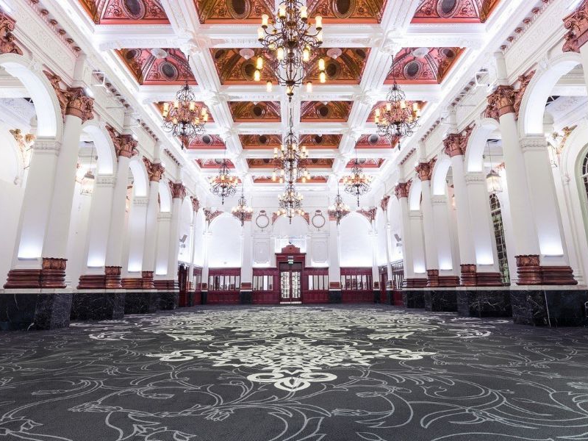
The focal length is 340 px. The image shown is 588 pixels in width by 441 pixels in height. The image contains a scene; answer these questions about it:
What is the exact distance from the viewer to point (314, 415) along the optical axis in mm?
1795

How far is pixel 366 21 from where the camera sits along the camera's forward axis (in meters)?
7.50

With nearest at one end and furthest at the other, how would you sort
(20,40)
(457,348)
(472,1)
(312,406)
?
(312,406)
(457,348)
(20,40)
(472,1)

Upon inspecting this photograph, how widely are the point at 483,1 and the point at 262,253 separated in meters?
14.1

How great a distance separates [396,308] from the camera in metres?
12.3

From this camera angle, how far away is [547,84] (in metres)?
6.32

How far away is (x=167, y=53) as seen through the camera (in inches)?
347

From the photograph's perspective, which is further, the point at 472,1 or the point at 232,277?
the point at 232,277

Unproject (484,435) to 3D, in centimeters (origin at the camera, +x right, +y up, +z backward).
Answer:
(86, -97, -156)

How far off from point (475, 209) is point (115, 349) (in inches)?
333

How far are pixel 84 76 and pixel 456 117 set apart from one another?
9073 millimetres

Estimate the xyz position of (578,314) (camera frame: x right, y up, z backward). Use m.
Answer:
(4.74, -1.56, -5.74)

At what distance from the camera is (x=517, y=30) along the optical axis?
6.68 metres

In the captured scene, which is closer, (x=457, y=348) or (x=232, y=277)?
(x=457, y=348)

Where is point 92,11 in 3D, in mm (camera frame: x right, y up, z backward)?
(-4174, 4340, -7116)

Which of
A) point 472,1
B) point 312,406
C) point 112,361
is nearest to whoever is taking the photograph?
point 312,406

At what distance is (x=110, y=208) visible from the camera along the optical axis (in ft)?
28.3

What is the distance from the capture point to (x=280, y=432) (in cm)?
160

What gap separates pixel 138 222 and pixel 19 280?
16.2ft

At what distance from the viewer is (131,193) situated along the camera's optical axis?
42.6ft

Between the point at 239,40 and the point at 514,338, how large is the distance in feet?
25.0

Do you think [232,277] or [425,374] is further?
[232,277]

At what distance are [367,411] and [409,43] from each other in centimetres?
794
